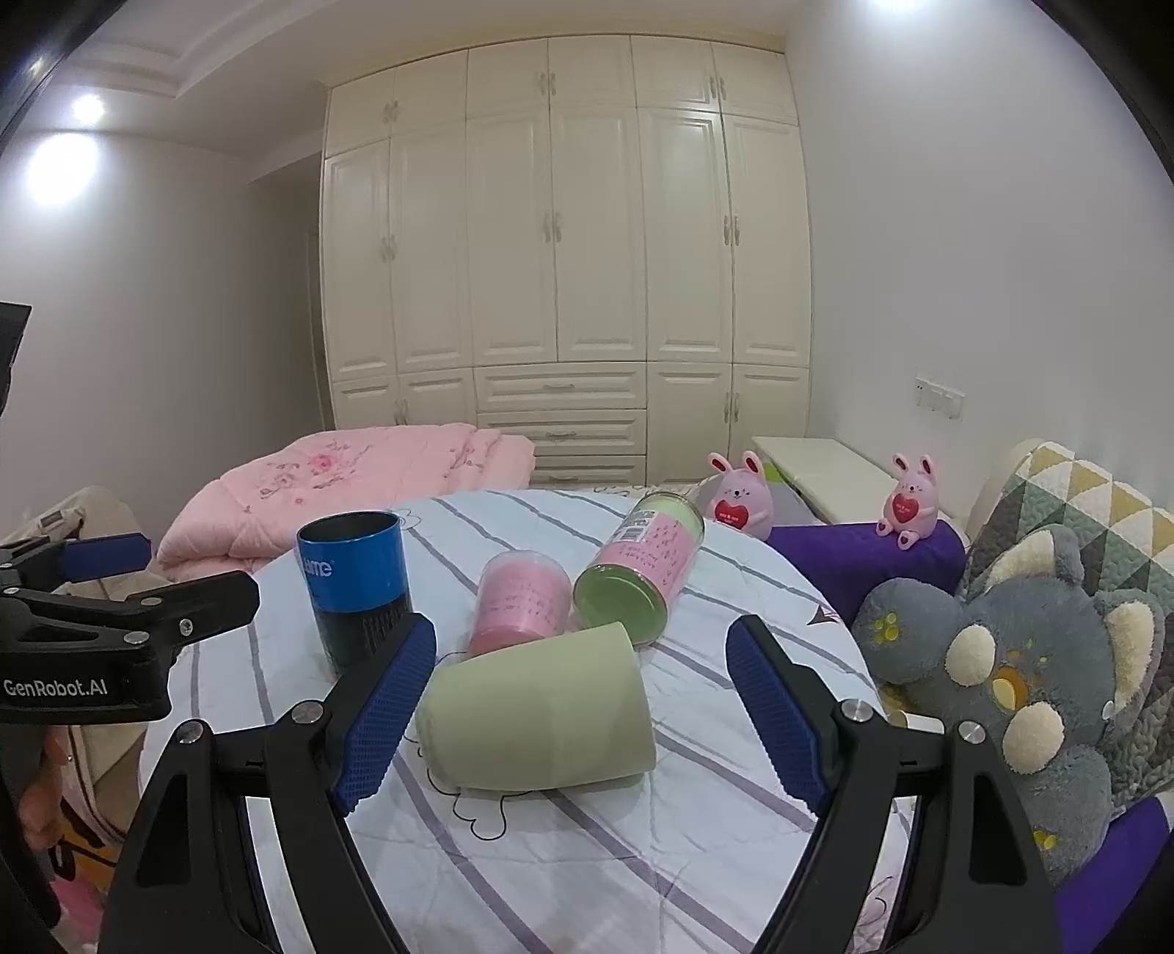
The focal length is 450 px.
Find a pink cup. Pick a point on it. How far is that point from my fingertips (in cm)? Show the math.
Where the fingertips would meet: pixel (583, 628), depth ≈ 12.9 cm
Pink cup: pixel (523, 591), depth ≈ 26.7 cm
Ahead = object depth - fingertip depth = 26.7 - 12.9 = 13.8 cm
Right of the fingertips ≈ -3.5 cm
Down from the fingertips ≈ 1.6 cm
Total distance = sqrt(ahead^2 + right^2 + down^2) = sqrt(13.8^2 + (-3.5)^2 + 1.6^2) = 14.3 cm
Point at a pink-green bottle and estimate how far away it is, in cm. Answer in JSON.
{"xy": [633, 581], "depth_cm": 27.6}
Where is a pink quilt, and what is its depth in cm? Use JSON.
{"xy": [242, 521], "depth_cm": 83.4}
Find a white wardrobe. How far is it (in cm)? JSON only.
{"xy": [564, 233], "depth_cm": 172.2}
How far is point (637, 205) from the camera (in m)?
1.650
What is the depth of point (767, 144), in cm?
145.9
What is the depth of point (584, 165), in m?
1.582
